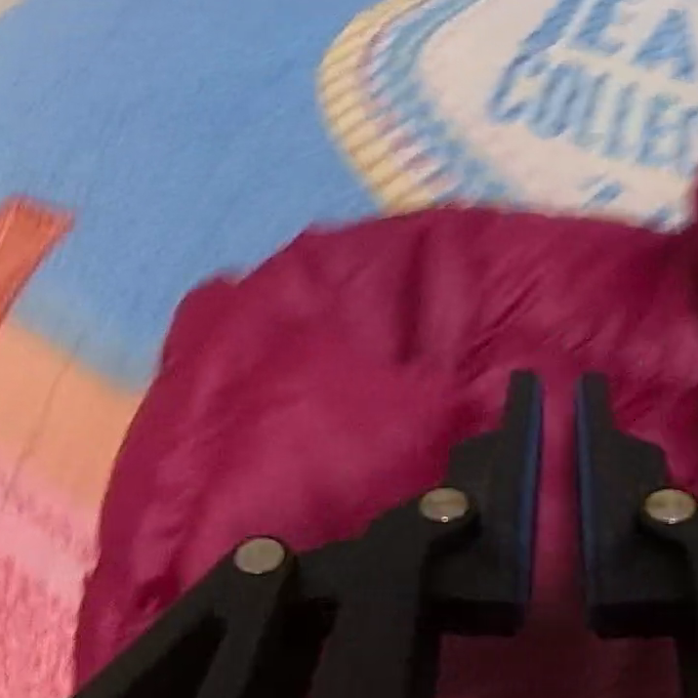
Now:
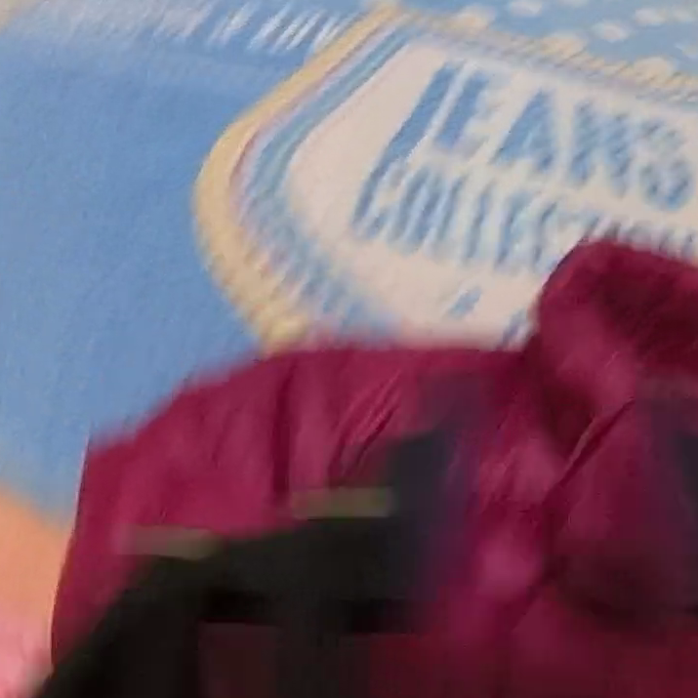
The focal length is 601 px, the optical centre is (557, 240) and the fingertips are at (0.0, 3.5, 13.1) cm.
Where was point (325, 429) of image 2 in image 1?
[464, 289]
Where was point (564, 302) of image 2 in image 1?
out of view
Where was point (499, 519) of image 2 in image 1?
[654, 400]
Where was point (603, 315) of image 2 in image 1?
out of view
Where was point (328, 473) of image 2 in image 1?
[466, 332]
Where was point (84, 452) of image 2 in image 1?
[177, 303]
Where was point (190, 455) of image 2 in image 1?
[305, 300]
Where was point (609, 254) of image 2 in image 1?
out of view
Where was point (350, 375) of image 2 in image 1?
[494, 237]
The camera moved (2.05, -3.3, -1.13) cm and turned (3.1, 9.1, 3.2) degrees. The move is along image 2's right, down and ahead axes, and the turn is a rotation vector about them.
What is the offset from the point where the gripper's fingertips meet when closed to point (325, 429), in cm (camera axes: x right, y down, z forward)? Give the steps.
Match in image 1: (464, 289)
Lens distortion: too large to triangulate
Estimated depth: about 16.0 cm
Right of the camera: about -6.8 cm
Down from the camera: about 5.5 cm
From the fingertips = (right, down, depth) - fingertips = (-6.8, 5.5, 16.0) - (0.0, 3.5, 13.1) = (-6.8, 2.0, 2.9) cm
Is that point where the fingertips would close? no
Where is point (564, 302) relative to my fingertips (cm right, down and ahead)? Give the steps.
Match in image 1: out of view, so can't triangulate
Estimated depth: about 20.1 cm
Right of the camera = (x - centre x) * depth / focal length = (564 - 557) * 20.1 / 601 = 0.2 cm
Down from the camera = (y - centre y) * depth / focal length = (302 - 240) * 20.1 / 601 = 2.1 cm
From the fingertips = (right, down, depth) - fingertips = (0.2, 2.1, 20.1) - (0.0, 3.5, 13.1) = (0.2, -1.4, 7.0) cm
Is that point where the fingertips would close? no
